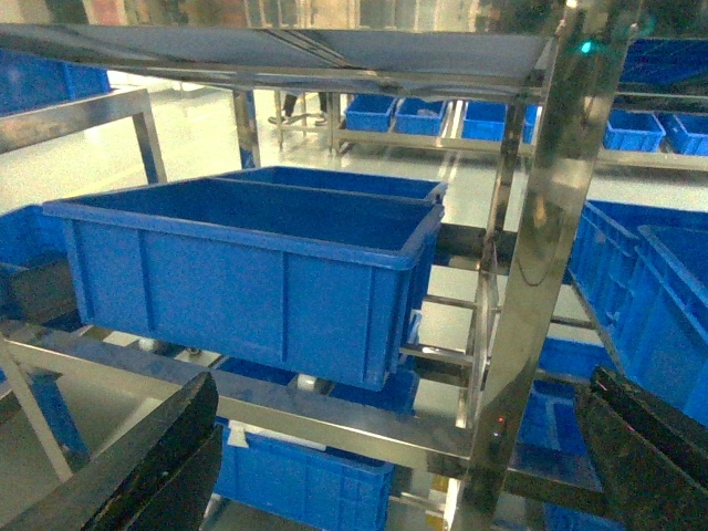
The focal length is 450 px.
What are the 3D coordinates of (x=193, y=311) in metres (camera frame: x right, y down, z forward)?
(-0.213, 0.043, 0.559)

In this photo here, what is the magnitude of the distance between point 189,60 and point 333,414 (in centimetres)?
49.0

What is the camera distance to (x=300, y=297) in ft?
1.659

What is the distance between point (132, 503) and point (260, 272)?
0.447 m

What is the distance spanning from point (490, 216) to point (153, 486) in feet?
3.515

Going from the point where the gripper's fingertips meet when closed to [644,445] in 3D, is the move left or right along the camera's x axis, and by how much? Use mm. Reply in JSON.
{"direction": "right", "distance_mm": 42}

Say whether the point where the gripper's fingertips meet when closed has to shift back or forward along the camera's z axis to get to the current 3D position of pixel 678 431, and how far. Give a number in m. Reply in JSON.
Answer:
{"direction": "back", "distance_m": 0.026}

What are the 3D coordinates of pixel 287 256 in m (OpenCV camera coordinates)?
(-0.084, -0.023, 0.490)

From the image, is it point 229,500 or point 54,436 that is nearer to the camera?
point 54,436

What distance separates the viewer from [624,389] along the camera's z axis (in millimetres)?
86

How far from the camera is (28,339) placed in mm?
599

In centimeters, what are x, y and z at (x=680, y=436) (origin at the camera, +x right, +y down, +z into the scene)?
(5.2, 2.6, 7.4)

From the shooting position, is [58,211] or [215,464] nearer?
[215,464]

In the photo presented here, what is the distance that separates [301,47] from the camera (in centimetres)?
41.5

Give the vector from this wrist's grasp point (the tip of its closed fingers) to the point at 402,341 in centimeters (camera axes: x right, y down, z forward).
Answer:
(4.1, 6.1, 48.4)

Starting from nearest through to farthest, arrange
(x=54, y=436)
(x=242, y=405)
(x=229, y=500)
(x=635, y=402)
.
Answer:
(x=635, y=402) → (x=242, y=405) → (x=54, y=436) → (x=229, y=500)

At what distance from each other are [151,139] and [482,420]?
3.751 feet

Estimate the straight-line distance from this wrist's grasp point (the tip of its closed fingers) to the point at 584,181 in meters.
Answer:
0.249

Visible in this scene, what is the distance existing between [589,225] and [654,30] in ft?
2.403

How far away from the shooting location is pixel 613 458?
91mm

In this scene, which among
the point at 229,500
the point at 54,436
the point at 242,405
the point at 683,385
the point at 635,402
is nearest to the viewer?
the point at 635,402

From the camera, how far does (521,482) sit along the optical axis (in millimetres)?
444

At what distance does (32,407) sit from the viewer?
0.681 meters

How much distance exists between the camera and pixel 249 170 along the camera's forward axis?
1063mm

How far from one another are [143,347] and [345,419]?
30.2 centimetres

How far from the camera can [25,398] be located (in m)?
0.671
